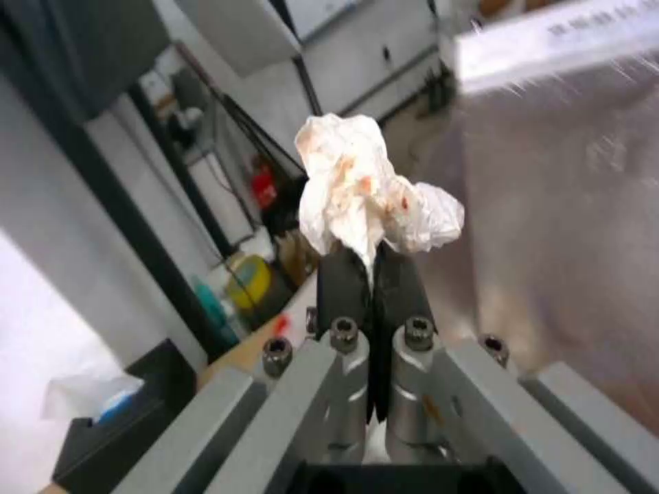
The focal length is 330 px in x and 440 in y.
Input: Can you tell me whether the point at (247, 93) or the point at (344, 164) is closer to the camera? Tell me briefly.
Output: Closer: the point at (344, 164)
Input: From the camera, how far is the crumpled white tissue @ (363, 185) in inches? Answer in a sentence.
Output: Its depth is about 4.9 inches.
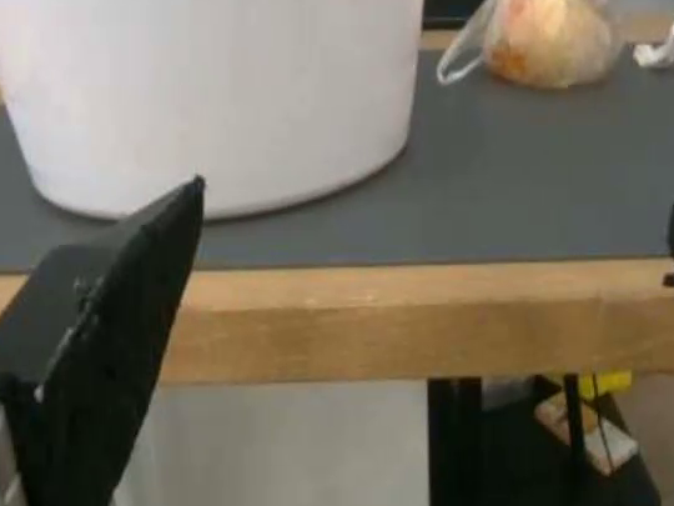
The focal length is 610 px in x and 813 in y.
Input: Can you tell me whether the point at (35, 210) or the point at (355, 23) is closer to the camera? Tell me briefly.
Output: Closer: the point at (355, 23)
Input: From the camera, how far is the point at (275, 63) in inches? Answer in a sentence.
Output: Its depth is about 8.7 inches.
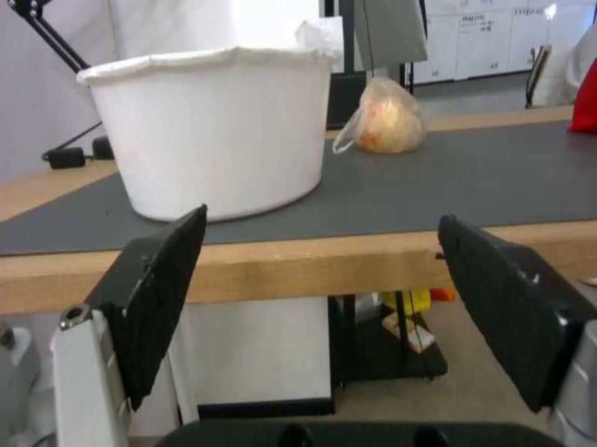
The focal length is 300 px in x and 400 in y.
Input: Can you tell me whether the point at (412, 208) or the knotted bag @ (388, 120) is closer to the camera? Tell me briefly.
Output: Closer: the point at (412, 208)
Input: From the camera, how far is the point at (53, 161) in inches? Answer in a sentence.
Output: Its depth is about 20.2 inches.
